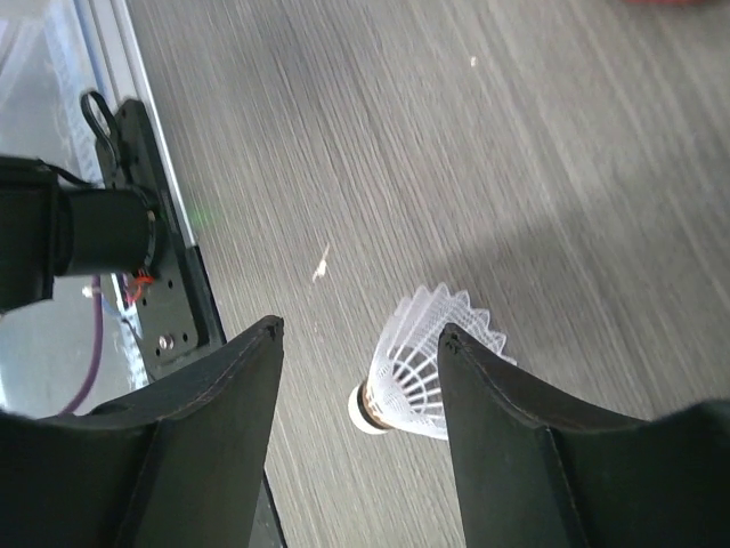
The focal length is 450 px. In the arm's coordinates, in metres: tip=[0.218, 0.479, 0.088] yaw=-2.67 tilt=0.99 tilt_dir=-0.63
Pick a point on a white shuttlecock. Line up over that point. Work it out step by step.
White shuttlecock: at (399, 396)
Spot straight below the gripper: (441, 310)
Offset right in the picture ≈ -0.012 m
Offset up in the picture ≈ -0.037 m
Picture right, in the arm's axes = (cos(yaw), sin(yaw)) = (cos(-2.67), sin(-2.67)) = (-0.891, -0.454)
Picture up, in the arm's axes = (-sin(yaw), cos(yaw)) = (0.454, -0.891)
Move = offset right × picture right + offset up × picture up = -0.012 × (-0.891, -0.454) + (-0.037) × (0.454, -0.891) = (-0.006, 0.038) m
Target = tip + move = (0.218, 0.479) + (-0.006, 0.038) = (0.212, 0.517) m
Distance to move = √((-0.006)² + 0.038²) = 0.038 m
Already lined up (within 0.02 m)? 0.038 ≥ 0.02, so no
